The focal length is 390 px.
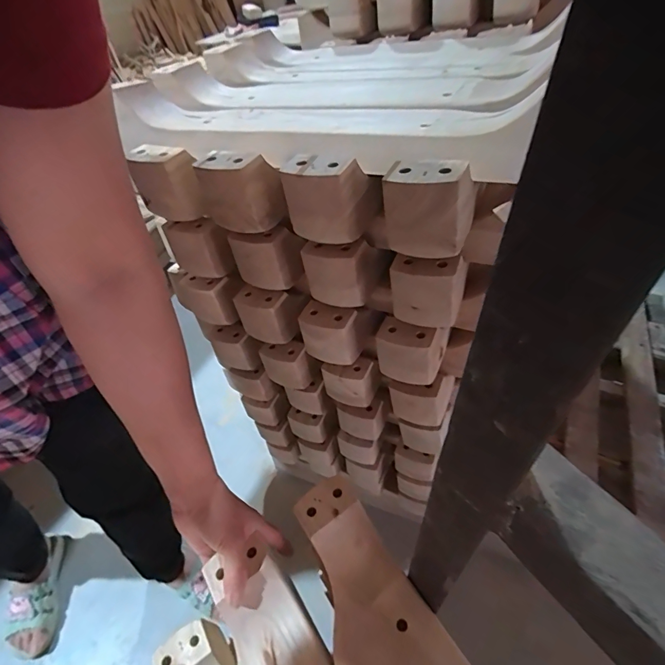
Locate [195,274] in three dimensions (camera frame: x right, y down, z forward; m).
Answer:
(-0.184, -0.078, 0.523)

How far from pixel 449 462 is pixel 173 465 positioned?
0.828 feet

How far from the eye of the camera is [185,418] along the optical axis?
34.5 cm

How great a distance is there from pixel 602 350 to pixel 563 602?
0.478 ft

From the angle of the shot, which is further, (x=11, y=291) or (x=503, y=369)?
(x=11, y=291)

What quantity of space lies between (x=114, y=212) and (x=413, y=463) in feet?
1.716

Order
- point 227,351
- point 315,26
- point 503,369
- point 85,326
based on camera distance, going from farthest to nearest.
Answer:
point 315,26, point 227,351, point 85,326, point 503,369

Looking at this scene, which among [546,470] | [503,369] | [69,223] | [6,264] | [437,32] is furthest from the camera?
[437,32]

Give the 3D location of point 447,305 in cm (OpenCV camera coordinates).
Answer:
(11.0, -2.6, 37.4)

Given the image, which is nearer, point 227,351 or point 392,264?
point 392,264

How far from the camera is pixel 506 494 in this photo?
0.175 metres

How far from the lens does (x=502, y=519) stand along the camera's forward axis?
19.0cm

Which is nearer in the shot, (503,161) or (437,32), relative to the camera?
(503,161)

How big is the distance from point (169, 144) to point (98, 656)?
3.193 ft

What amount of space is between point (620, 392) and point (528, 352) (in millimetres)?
1106

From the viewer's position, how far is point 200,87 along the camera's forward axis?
1.763 ft

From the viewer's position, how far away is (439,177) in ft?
0.957

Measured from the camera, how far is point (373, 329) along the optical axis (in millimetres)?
524

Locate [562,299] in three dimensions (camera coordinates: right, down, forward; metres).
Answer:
(0.062, -0.009, 0.105)

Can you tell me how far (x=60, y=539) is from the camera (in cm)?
91.9

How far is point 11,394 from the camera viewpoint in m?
0.362

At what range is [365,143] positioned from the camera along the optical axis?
1.140ft
